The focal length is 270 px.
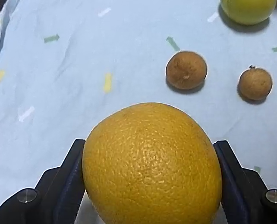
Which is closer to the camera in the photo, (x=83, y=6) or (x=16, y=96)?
(x=16, y=96)

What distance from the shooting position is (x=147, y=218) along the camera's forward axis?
81 mm

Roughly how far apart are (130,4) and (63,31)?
6.4cm

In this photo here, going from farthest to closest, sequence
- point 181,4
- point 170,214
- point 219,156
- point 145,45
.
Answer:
point 181,4, point 145,45, point 219,156, point 170,214

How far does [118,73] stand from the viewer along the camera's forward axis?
19.0cm

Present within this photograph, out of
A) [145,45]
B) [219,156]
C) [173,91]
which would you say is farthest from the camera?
[145,45]

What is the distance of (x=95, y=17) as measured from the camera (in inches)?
8.61

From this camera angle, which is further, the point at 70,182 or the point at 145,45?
the point at 145,45

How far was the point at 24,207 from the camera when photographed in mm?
71

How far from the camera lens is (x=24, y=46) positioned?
209 millimetres

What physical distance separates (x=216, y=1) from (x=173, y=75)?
0.104 meters

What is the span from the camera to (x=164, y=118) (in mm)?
94

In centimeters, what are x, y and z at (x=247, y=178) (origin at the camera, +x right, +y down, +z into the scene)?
(3.7, 2.4, 8.5)

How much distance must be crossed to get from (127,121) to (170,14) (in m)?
0.153

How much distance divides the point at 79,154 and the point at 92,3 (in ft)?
0.561

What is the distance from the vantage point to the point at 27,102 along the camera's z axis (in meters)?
0.183

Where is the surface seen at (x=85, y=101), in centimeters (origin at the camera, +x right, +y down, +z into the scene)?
(-3.6, -0.7, 18.1)

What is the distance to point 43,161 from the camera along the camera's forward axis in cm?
16.2

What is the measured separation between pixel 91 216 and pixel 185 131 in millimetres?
87

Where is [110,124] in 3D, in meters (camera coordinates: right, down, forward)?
(-0.010, 0.005, 0.097)

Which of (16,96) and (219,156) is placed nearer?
(219,156)

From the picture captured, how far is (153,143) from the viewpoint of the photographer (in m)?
0.087
